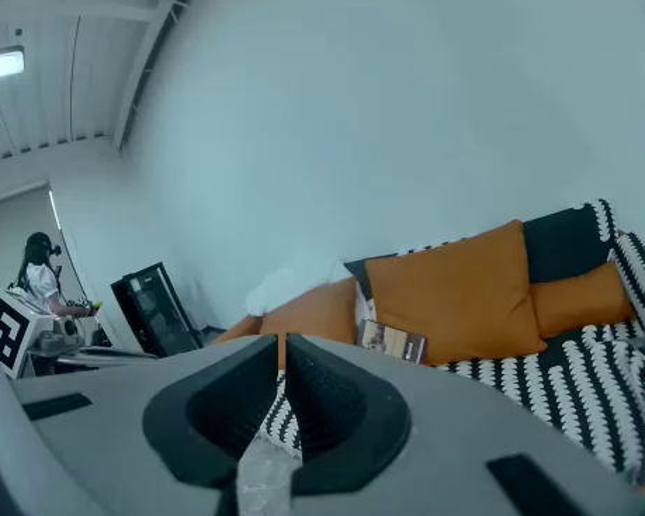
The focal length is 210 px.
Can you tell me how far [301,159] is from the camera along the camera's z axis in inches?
35.65

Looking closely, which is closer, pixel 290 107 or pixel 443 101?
pixel 443 101

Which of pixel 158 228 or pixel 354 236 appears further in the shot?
pixel 158 228

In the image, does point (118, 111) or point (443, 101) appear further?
point (118, 111)

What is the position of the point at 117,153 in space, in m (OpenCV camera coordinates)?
(-2.574, -1.287, 1.719)

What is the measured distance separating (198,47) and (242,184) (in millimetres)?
1023

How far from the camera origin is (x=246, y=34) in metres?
0.695

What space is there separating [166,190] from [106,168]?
1.175m

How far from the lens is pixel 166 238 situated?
2083mm

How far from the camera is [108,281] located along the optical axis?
1.631 m

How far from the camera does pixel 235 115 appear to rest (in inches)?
37.63

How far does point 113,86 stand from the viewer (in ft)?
3.372

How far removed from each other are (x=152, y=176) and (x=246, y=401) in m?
2.559

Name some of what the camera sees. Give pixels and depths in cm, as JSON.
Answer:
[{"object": "book", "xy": [392, 340], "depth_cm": 66.5}]

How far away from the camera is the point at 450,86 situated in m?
0.538

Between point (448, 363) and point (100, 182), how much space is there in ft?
10.966

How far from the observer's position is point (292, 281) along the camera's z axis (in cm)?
101.7

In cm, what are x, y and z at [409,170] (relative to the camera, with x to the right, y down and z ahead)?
(32.8, -30.9, 73.3)
